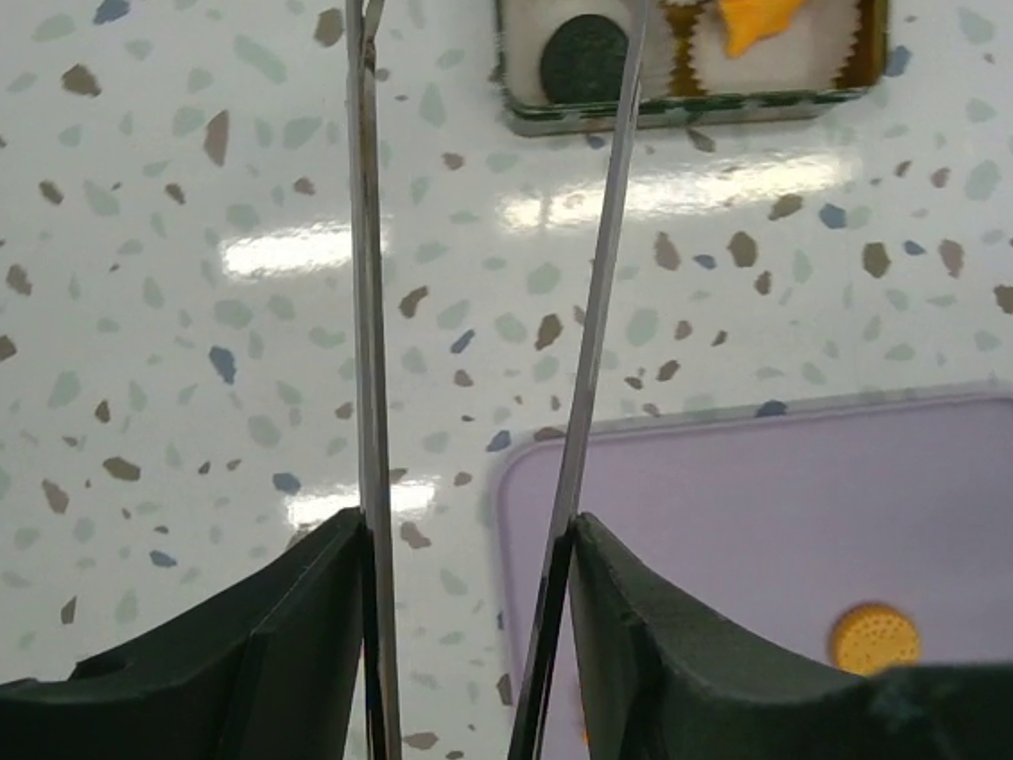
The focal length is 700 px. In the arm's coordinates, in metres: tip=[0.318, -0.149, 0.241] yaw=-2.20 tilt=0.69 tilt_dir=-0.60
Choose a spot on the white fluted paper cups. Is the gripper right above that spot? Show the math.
White fluted paper cups: pixel (779, 63)
Spot straight below the gripper: (496, 388)
Error right in the image ~ 0.140 m
Error up in the image ~ 0.165 m
Image right, in the arm's axes = (cos(yaw), sin(yaw)) = (cos(-2.20), sin(-2.20)) = (-0.589, -0.808)
Image up, in the arm's axes = (-sin(yaw), cos(yaw)) = (0.808, -0.589)
Move = error right * image right + error up * image up = 0.140 * (-0.589, -0.808) + 0.165 * (0.808, -0.589) = (0.051, -0.210) m
Goal = tip + move = (0.318, -0.149) + (0.051, -0.210) = (0.369, -0.359) m
Length of the move = sqrt(0.051**2 + (-0.210)**2) = 0.216 m
Lined up (within 0.02 m)? 0.216 >= 0.02, so no
